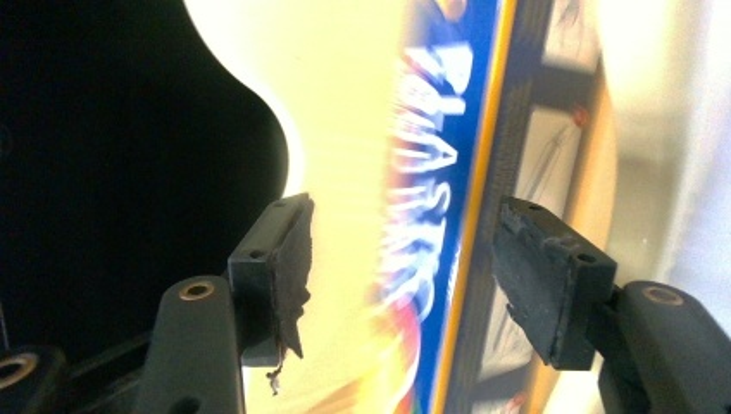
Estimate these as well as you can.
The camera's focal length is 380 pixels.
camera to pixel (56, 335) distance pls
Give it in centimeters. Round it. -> about 74 centimeters
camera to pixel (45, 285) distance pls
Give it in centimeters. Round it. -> about 72 centimeters
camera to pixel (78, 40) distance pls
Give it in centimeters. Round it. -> about 70 centimeters
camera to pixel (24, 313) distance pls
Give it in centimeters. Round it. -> about 71 centimeters
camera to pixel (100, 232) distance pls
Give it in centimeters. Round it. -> about 76 centimeters
